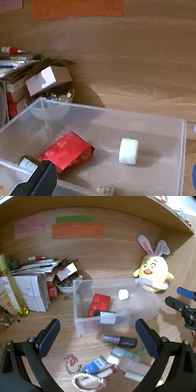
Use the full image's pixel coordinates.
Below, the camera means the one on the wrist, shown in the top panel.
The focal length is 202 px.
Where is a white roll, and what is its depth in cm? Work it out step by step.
Position in the image: (129, 151)
Edges: (126, 164), (130, 138)
Size in the image = sqrt((130 - 126)**2 + (164 - 138)**2) = 26 px
Actual size ~ 4.0 cm
Distance from the camera = focal length * actual size / size in the image = 202 * 4.0 / 26 = 31.1 cm
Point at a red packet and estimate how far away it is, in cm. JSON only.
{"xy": [67, 153], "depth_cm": 30.2}
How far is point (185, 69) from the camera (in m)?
0.373
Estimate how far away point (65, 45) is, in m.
0.409
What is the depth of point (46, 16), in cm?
38.5
